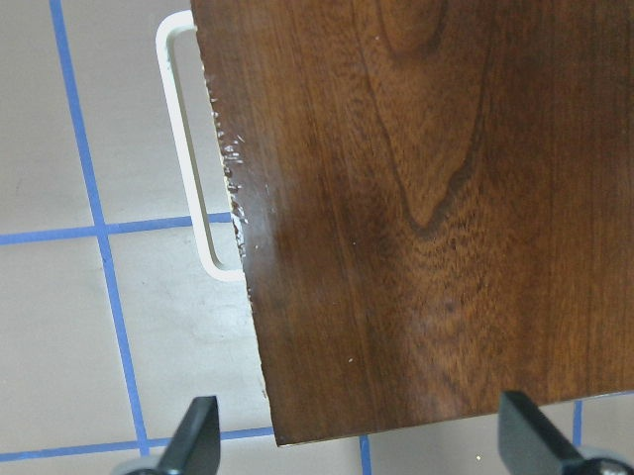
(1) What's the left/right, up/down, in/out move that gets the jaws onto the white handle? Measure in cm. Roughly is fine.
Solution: It's 10 cm left, 17 cm up and 13 cm forward.
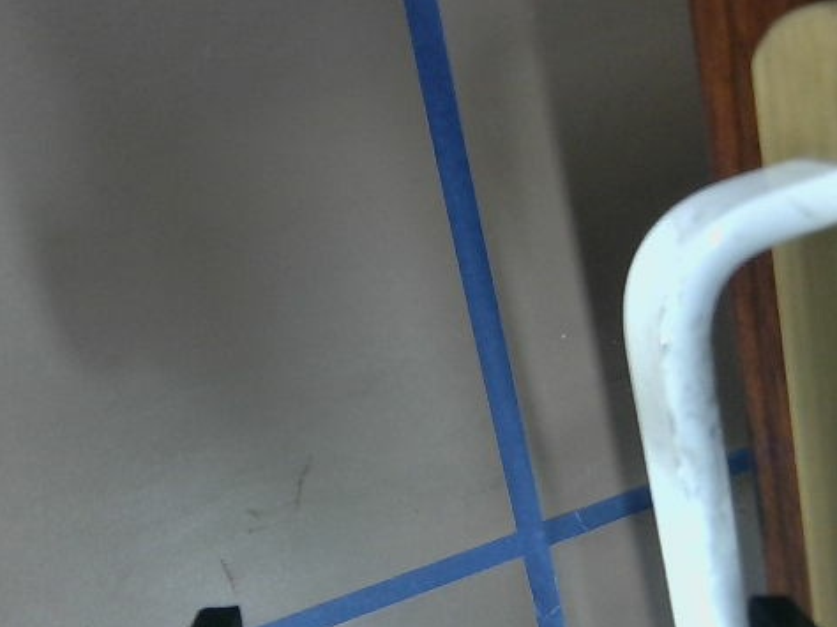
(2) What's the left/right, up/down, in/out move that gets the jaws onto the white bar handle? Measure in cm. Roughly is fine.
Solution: It's 3 cm right, 8 cm up and 3 cm back.
